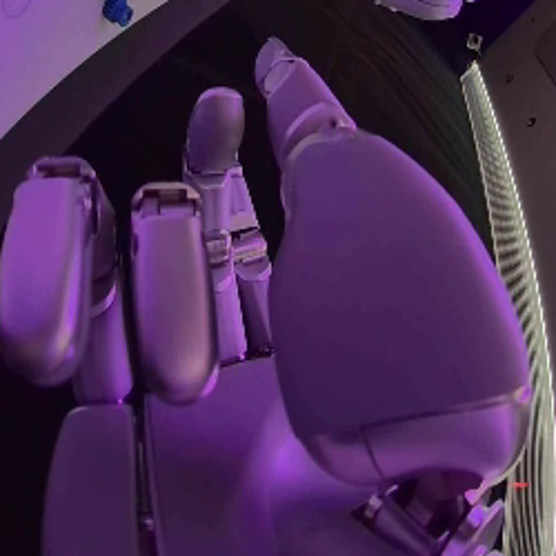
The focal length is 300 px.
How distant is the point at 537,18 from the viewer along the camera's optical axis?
1.53 m

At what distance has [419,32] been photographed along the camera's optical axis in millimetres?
2018

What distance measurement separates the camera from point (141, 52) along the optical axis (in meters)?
0.30

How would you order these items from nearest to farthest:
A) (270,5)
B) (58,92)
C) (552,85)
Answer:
1. (58,92)
2. (270,5)
3. (552,85)

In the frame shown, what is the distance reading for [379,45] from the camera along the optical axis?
1.46 m

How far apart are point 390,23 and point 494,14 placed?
1224 millimetres

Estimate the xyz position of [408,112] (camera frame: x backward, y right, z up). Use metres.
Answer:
(-1.402, 0.709, 0.691)

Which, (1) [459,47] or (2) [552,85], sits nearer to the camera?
(2) [552,85]

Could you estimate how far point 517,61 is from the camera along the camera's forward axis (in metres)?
1.67

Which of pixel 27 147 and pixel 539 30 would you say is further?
pixel 539 30

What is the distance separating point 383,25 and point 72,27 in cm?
206.5

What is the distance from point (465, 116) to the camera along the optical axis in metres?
2.00

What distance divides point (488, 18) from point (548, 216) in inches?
69.47

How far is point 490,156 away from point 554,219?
706 millimetres

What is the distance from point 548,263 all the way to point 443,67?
1.74 m

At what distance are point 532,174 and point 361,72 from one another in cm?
121.6

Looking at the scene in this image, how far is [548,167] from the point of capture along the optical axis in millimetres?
1274

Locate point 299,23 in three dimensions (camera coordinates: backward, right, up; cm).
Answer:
(-107.2, 8.4, 86.4)

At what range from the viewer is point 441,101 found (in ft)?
5.78

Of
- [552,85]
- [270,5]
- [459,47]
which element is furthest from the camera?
[459,47]

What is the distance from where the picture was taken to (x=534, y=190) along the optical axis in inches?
52.61

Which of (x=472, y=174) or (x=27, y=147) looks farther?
(x=472, y=174)

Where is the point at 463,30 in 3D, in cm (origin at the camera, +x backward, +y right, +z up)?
(-193.4, 169.1, 168.9)
